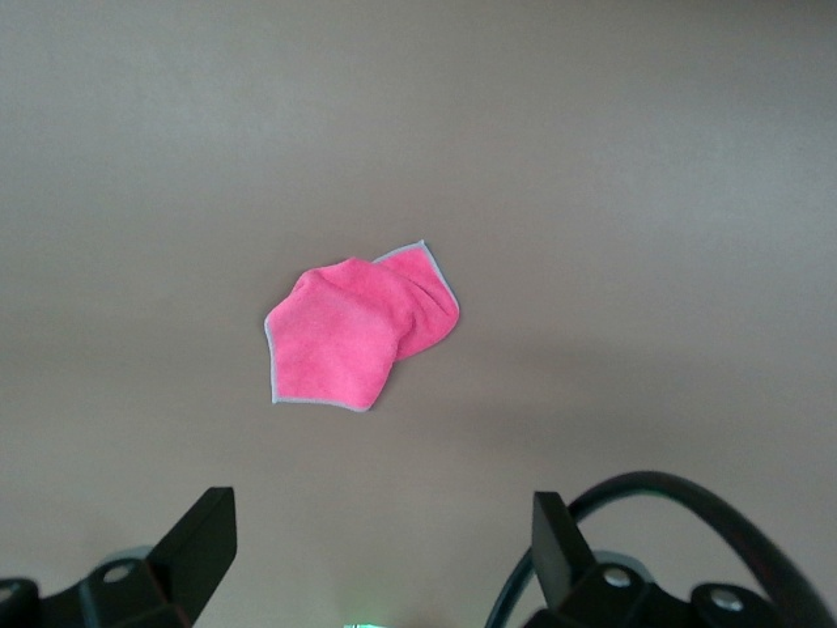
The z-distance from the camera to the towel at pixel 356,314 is 55.2 cm.
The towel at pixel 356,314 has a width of 21.6 cm.
